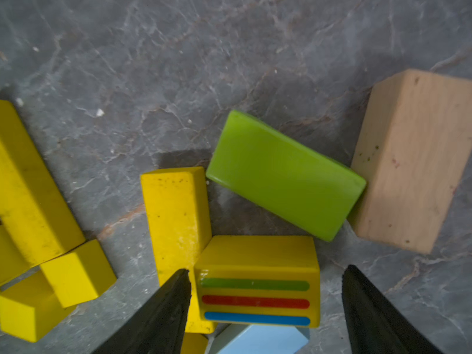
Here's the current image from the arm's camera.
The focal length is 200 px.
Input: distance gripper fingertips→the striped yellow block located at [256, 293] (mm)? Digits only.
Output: 10
